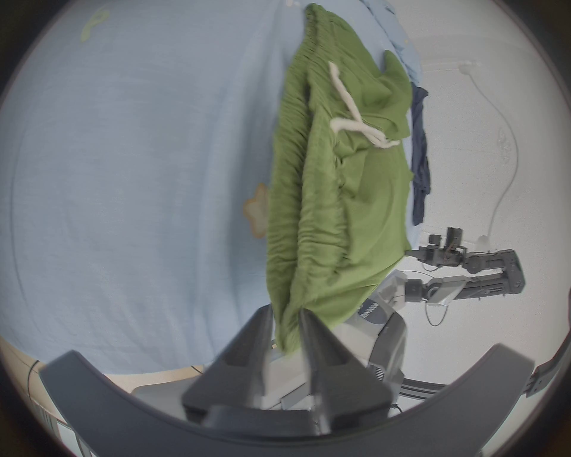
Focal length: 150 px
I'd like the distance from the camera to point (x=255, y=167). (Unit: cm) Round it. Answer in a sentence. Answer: In camera coordinates, point (x=255, y=167) has a depth of 10 centimetres.
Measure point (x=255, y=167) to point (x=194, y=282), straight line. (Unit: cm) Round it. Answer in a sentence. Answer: As the crow flies, point (x=255, y=167) to point (x=194, y=282) is 9 centimetres.
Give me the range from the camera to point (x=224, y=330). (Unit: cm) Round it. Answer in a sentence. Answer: Judging by eye, point (x=224, y=330) is 10 centimetres from the camera.
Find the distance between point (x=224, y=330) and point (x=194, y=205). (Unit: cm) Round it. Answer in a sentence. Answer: The actual distance between point (x=224, y=330) and point (x=194, y=205) is close to 10 centimetres.
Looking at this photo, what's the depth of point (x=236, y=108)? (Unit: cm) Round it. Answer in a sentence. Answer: The distance between the camera and point (x=236, y=108) comes out to 8 centimetres.
